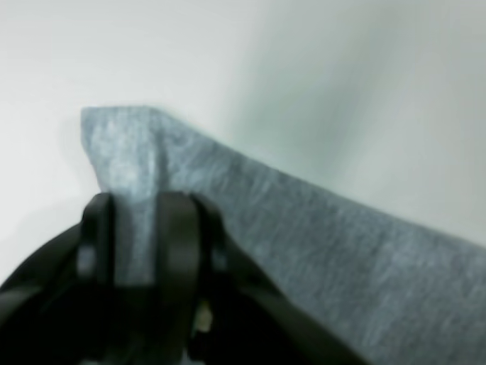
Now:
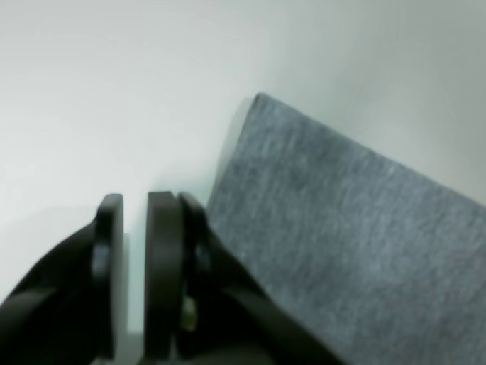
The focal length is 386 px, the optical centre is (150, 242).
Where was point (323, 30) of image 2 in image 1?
out of view
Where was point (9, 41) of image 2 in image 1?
out of view
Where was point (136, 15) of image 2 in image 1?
out of view
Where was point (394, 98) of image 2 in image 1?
out of view
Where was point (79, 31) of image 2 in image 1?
out of view
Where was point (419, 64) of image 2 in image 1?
out of view
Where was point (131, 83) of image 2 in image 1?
out of view
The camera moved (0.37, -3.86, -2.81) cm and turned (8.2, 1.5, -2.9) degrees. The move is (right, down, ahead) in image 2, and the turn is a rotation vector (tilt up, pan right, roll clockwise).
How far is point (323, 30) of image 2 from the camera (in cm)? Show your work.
In image 1: out of view, so can't triangulate
Depth ≈ 18.5 cm
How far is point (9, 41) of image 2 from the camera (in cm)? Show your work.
In image 1: out of view, so can't triangulate
Depth ≈ 15.5 cm
